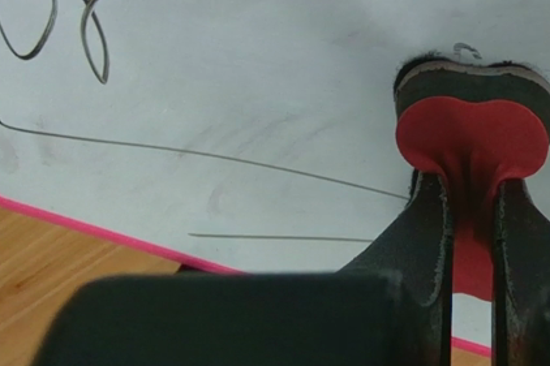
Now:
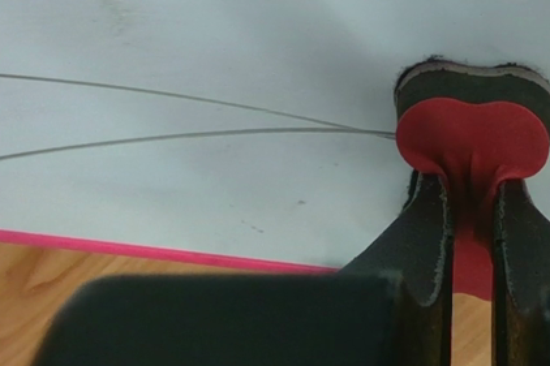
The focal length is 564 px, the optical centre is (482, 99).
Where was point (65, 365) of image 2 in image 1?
on the gripper
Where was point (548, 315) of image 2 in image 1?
on the gripper
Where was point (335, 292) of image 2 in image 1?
on the gripper
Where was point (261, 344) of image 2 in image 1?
on the gripper
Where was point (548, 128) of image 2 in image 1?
on the gripper
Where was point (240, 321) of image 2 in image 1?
on the gripper
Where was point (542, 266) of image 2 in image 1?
on the gripper
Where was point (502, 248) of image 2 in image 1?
on the gripper
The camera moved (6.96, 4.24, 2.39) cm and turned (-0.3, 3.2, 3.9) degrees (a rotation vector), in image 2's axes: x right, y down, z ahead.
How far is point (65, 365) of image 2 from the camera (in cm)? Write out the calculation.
Match in image 1: it moves with the camera, so can't triangulate
Estimated depth ~ 3.3 cm
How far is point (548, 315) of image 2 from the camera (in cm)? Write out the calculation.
Match in image 1: it moves with the camera, so can't triangulate
Estimated depth ~ 4.5 cm
